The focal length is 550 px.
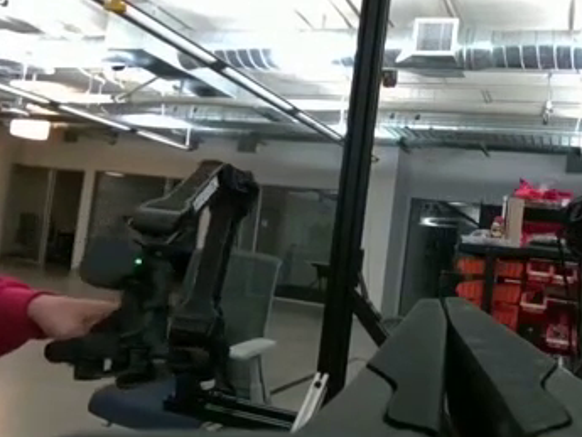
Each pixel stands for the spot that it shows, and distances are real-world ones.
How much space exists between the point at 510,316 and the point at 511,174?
3.23 metres

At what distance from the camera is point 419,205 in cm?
550.6

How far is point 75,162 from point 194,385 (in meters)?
5.73

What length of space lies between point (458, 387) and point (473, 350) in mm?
10

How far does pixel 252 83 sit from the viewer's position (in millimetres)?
5113

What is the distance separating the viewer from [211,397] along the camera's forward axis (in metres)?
0.91

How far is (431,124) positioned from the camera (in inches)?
204.68

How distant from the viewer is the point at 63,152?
6.22 metres

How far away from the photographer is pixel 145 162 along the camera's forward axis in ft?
19.91

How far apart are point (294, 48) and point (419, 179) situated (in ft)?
6.62

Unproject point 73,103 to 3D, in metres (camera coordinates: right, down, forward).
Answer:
(-2.159, -1.163, 6.005)

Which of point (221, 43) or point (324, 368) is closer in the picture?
point (324, 368)

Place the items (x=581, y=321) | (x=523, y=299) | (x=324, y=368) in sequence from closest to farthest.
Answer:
(x=581, y=321) → (x=324, y=368) → (x=523, y=299)

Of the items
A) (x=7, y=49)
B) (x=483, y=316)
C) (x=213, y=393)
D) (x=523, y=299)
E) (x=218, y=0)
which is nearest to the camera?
(x=483, y=316)

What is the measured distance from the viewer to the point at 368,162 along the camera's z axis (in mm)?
813

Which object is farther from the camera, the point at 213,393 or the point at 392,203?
the point at 392,203

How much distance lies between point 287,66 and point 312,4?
1.913 ft

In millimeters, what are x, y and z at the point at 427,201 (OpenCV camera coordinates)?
(1422, -173, 5488)

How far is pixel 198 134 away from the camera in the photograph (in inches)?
234.60

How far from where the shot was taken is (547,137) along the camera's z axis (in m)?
4.78

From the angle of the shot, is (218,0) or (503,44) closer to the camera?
(503,44)

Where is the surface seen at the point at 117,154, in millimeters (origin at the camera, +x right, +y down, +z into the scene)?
(-1772, -669, 6119)

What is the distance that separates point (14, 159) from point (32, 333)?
20.595ft
